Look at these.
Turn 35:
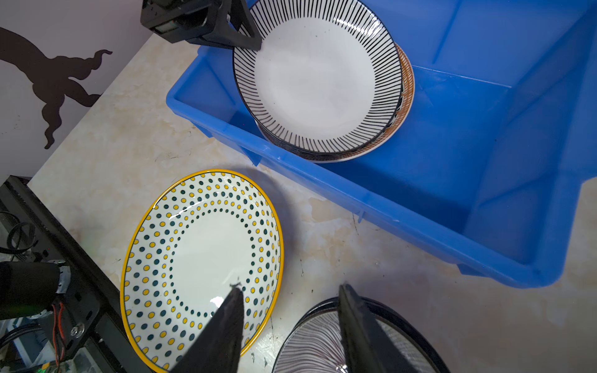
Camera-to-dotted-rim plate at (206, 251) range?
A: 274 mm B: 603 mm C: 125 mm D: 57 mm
A
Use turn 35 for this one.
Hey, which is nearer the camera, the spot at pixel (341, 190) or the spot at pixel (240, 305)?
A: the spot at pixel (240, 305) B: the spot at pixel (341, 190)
A
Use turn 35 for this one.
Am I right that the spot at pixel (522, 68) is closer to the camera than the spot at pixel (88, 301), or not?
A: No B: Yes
B
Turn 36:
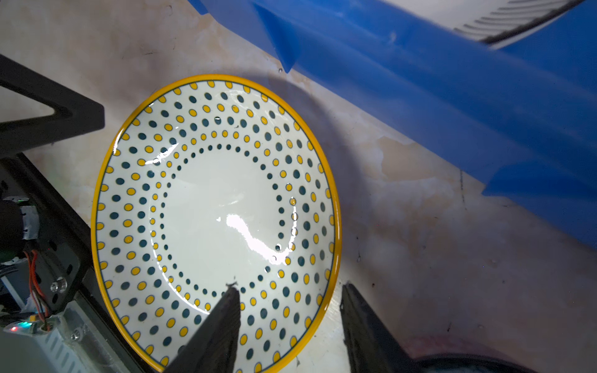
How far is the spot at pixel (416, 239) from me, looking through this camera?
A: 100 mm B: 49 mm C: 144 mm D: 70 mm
C
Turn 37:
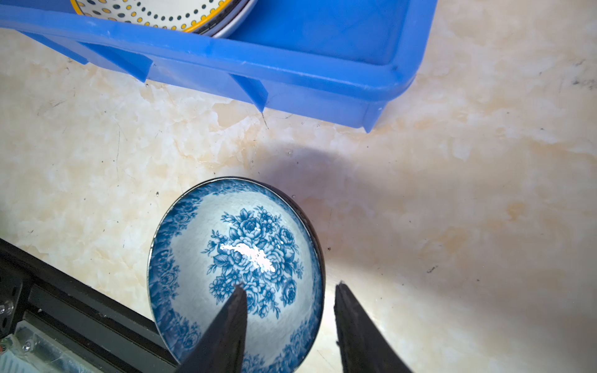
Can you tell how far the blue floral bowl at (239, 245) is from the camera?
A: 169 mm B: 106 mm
A
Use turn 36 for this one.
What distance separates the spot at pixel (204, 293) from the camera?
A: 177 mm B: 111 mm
A
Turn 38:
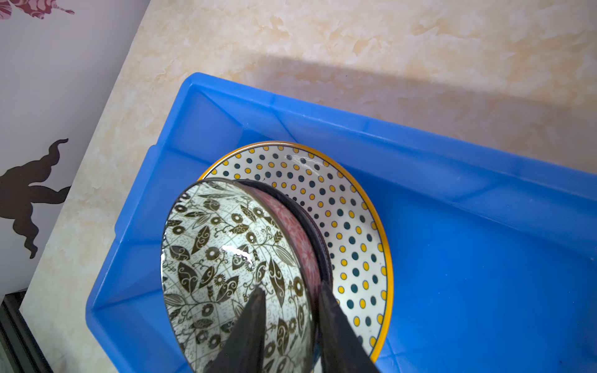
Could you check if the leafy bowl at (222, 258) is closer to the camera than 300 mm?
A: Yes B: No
A
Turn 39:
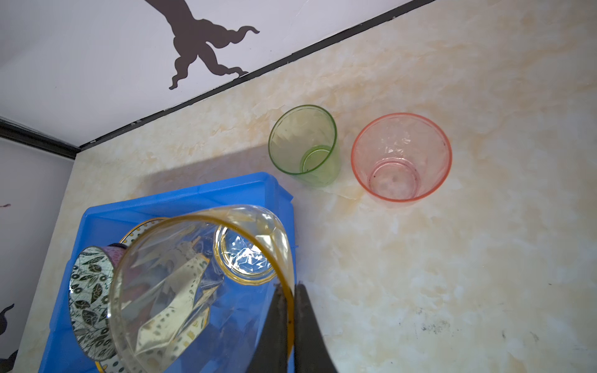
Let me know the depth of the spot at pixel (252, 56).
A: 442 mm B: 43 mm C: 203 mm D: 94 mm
A
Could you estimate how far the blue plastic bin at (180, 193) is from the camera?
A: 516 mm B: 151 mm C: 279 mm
C
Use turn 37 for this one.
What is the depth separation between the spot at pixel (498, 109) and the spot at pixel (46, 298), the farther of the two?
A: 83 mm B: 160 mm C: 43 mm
A
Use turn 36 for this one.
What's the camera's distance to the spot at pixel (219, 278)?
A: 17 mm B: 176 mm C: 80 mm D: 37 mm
B
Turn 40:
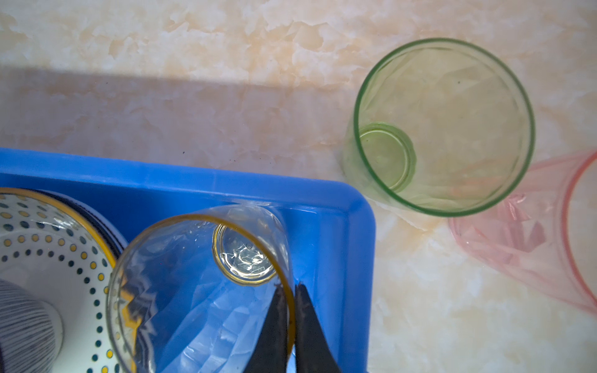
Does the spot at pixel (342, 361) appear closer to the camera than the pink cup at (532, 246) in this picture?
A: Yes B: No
A
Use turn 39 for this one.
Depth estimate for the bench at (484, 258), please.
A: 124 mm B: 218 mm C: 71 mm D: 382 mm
B
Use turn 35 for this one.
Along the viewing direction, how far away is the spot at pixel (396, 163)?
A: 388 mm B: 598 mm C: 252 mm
C
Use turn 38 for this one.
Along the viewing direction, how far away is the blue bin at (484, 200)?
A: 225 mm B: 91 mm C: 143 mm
C
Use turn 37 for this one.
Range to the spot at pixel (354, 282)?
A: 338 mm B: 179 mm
B
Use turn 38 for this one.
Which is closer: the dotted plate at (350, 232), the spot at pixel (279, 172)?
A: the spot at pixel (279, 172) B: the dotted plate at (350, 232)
B
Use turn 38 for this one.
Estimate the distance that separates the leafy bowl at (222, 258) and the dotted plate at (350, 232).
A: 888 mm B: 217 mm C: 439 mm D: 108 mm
D
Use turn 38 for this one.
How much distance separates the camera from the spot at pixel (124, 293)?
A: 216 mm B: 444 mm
A
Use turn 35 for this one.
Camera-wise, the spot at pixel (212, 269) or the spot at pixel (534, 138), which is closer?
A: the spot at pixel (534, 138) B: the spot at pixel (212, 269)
A
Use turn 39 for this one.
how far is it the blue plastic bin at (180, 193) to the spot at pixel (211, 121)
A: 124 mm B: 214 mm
B
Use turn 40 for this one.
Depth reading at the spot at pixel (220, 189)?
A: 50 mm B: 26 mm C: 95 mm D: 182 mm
C
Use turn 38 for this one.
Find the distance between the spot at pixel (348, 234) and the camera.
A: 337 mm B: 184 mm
B
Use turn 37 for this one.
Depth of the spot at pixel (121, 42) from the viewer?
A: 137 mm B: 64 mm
A
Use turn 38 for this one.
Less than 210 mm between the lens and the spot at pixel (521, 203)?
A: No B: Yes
B
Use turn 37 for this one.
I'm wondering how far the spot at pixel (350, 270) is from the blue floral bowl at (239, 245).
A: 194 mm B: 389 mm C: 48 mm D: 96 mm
D
